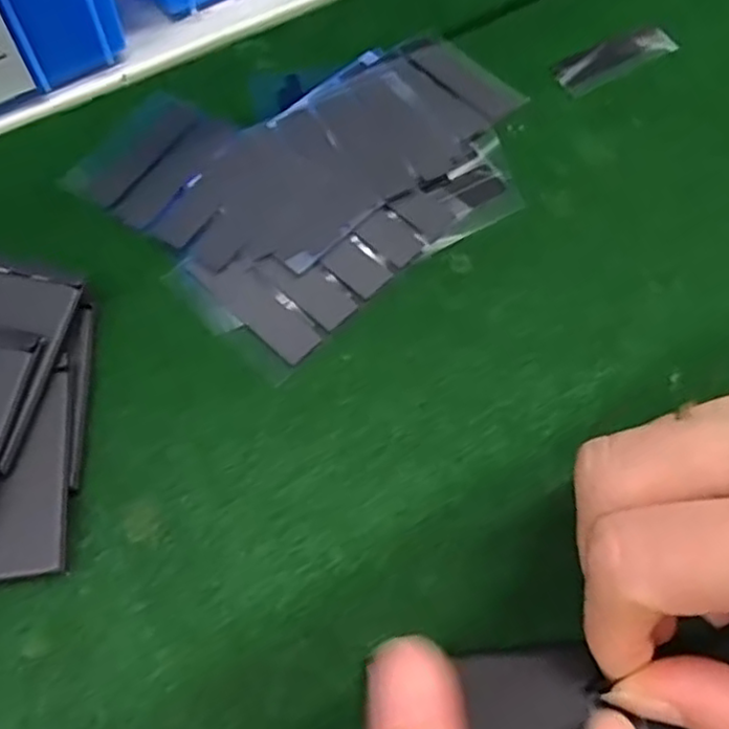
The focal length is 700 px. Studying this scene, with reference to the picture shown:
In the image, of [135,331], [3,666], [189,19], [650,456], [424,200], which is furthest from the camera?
[189,19]

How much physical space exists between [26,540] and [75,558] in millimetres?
13

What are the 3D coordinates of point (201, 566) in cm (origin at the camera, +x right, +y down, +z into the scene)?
(-4.1, 5.0, 17.4)

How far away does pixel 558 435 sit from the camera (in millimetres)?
191

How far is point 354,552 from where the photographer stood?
6.92 inches

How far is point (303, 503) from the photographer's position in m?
0.181

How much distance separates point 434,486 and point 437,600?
2.9 cm

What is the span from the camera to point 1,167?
22.9 cm

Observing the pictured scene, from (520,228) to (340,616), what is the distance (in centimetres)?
13.0

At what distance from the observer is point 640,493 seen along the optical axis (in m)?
0.136

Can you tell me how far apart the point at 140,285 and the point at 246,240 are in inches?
1.35

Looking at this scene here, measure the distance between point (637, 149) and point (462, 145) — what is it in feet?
0.198

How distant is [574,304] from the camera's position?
0.682 feet

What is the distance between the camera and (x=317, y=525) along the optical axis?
0.179 meters

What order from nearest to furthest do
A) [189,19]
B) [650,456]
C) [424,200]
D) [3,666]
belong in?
[650,456] → [3,666] → [424,200] → [189,19]

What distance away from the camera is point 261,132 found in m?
0.232

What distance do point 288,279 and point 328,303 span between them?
1.4 centimetres

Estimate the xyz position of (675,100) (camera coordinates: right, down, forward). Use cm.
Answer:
(11.0, -9.4, 24.8)

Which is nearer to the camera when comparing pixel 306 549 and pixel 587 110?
pixel 306 549

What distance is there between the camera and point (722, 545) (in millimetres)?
122

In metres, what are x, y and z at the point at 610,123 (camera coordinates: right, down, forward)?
(0.085, -0.084, 0.242)

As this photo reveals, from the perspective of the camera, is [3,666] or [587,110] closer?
[3,666]

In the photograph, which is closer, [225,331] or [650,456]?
[650,456]
